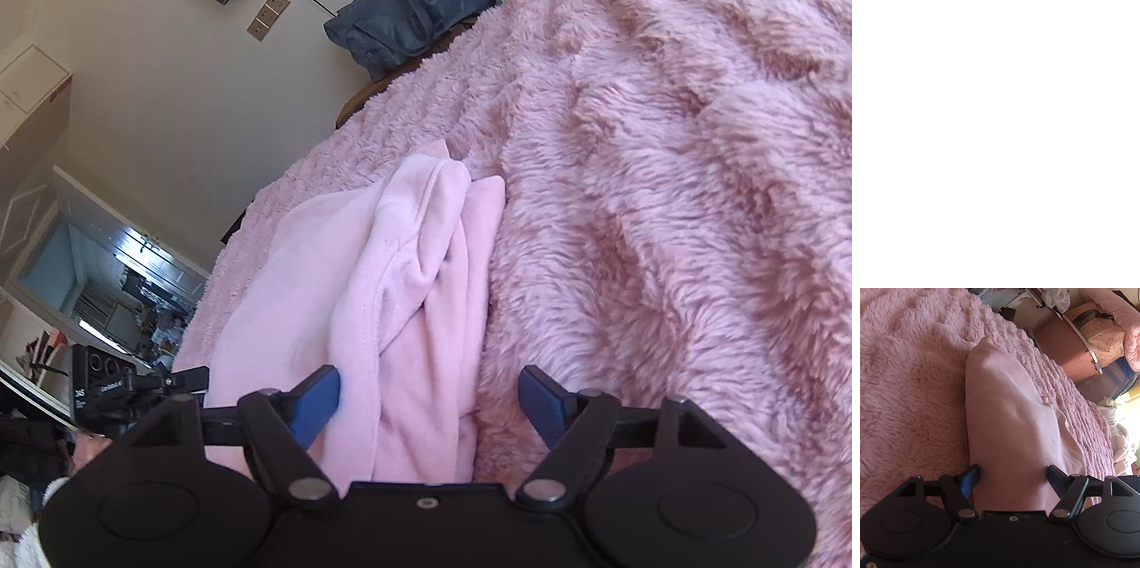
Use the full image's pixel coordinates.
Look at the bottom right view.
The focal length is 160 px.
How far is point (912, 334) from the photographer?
149 millimetres

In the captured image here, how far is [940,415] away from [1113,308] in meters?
1.340

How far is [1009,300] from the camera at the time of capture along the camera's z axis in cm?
98.3

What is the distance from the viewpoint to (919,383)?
14.6 cm

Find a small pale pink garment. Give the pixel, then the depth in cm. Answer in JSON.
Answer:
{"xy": [1010, 417], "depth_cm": 14.3}

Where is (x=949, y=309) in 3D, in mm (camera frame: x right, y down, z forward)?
(-109, -237, 248)

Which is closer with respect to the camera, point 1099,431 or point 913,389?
point 913,389

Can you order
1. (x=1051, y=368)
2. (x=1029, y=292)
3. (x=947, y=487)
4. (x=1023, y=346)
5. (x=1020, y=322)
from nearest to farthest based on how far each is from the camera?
(x=947, y=487) → (x=1023, y=346) → (x=1051, y=368) → (x=1029, y=292) → (x=1020, y=322)

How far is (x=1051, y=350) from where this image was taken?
1142 millimetres

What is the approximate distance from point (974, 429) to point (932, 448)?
0.045 meters

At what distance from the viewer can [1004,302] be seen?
1.004 m

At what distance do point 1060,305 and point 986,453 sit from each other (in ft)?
3.842

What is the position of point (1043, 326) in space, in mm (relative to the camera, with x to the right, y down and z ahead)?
(396, -993, 1288)

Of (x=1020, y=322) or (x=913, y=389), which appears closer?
(x=913, y=389)

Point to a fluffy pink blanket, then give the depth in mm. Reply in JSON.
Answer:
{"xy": [891, 395], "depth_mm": 117}

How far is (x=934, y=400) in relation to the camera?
0.155 meters

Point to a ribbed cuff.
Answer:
(985, 339)

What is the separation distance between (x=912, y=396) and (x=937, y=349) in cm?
8.2

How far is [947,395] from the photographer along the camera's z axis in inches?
6.73

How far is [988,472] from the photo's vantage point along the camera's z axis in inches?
4.85
